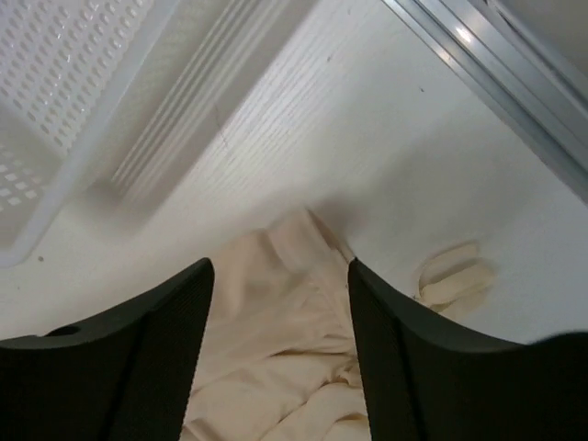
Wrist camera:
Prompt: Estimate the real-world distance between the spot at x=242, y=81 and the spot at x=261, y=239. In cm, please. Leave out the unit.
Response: 13.0

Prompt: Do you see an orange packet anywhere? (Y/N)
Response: N

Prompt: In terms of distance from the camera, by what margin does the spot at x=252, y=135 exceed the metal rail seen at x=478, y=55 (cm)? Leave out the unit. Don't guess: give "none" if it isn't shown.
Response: 4.7

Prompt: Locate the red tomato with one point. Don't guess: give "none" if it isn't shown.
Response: none

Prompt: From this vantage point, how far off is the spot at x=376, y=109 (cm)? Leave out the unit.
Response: 26.4

